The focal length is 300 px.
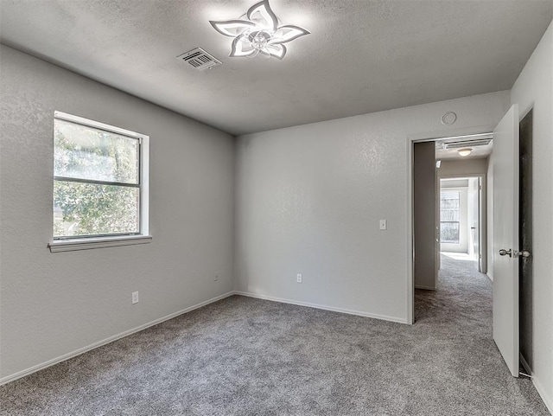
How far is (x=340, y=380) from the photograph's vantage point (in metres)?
2.18

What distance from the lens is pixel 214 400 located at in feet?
6.39

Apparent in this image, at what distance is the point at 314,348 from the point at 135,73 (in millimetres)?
2870

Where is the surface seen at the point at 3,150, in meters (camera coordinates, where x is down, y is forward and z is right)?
(-0.41, 2.15, -1.96)

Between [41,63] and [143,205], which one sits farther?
[143,205]

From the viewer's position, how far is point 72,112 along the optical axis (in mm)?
2549

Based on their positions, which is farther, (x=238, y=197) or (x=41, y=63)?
(x=238, y=197)

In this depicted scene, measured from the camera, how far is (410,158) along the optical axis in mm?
3328

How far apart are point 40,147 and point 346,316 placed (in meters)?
3.45

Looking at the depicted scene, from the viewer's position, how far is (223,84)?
275cm

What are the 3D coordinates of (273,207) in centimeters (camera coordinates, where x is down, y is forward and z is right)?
(-1, 426, -4)

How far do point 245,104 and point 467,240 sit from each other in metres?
8.49

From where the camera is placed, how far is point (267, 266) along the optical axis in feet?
14.1

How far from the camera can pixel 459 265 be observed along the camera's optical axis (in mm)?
6941

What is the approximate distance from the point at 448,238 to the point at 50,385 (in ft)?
33.2

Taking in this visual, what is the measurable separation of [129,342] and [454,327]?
3300 millimetres

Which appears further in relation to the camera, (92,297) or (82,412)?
(92,297)

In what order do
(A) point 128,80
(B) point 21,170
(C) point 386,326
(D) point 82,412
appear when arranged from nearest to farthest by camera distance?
(D) point 82,412, (B) point 21,170, (A) point 128,80, (C) point 386,326

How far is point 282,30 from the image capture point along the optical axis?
1.84 metres

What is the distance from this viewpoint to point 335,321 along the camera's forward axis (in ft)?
11.1

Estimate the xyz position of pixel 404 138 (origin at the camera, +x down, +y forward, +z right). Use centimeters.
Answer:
(-78, 337, 145)

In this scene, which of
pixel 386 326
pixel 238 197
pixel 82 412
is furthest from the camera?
pixel 238 197

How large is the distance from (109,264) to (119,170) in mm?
947
